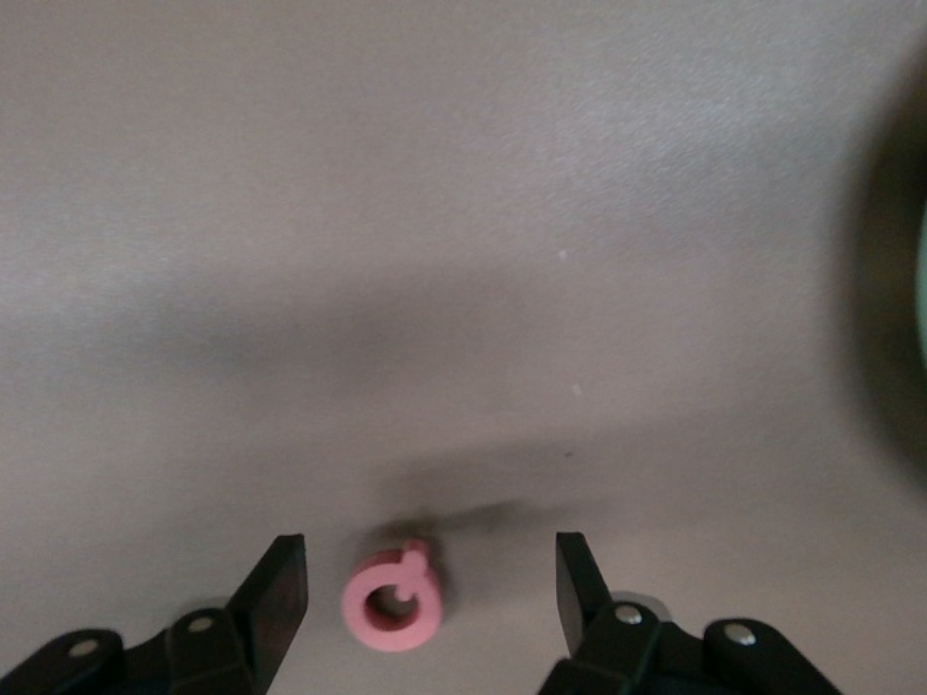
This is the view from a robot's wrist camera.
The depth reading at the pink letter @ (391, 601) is 0.185 m.
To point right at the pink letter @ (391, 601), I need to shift 0.014 m to the left and 0.026 m down.
